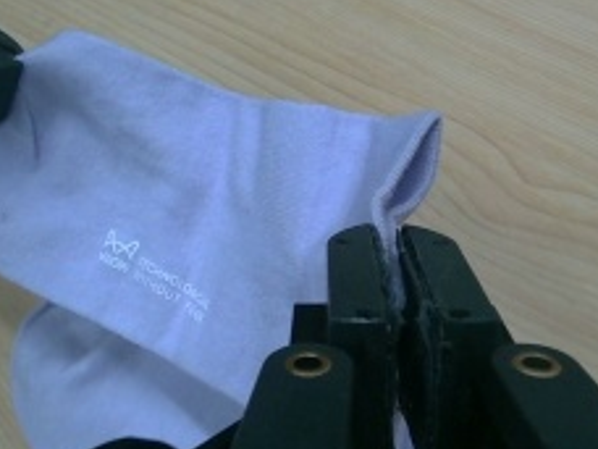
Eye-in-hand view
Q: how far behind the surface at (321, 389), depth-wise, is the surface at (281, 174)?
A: ~81 millimetres.
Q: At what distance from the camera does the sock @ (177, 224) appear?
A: ~173 millimetres.
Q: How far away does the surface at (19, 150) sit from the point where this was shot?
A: ~177 millimetres.
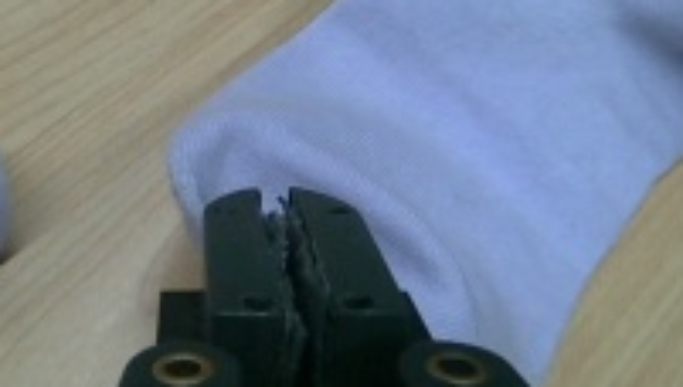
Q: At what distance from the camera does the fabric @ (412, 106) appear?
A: ~164 millimetres.
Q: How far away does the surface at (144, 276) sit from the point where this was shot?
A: ~147 millimetres.
